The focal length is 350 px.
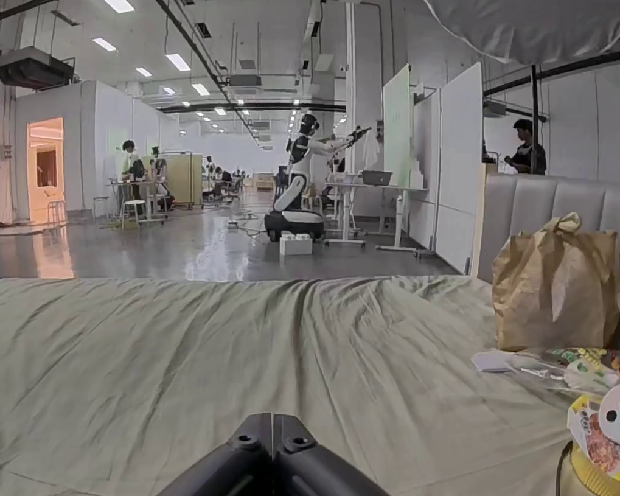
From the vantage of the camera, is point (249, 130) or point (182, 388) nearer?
point (182, 388)

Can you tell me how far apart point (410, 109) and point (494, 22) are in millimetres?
2934

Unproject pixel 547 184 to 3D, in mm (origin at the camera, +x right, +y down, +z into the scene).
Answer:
(619, -171, 763)

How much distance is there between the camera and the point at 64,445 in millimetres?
299

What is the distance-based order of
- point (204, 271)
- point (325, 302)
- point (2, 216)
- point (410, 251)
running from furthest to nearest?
point (2, 216) > point (410, 251) > point (204, 271) > point (325, 302)

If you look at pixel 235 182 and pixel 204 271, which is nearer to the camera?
pixel 204 271

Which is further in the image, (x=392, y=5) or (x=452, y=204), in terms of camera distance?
(x=392, y=5)

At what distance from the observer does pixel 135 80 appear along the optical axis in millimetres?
6526

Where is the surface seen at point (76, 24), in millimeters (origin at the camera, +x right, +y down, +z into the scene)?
(-4558, -4693, 4999)

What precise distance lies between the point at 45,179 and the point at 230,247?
5.187 m

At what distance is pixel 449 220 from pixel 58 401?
3.298 m

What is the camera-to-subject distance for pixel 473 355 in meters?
0.586

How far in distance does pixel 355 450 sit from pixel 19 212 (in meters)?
8.149

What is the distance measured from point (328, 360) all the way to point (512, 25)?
1198mm

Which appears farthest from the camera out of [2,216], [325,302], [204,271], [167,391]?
[2,216]

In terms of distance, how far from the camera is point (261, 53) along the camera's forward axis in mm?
7027

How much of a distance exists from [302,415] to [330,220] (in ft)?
14.841

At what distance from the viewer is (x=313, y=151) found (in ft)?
13.171

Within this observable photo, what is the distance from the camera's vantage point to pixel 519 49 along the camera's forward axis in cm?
94.5

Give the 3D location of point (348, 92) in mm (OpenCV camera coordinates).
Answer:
(731, -2802, 5869)

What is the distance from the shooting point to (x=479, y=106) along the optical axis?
2.362 metres

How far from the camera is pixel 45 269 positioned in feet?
9.636

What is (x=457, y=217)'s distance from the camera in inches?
116.89
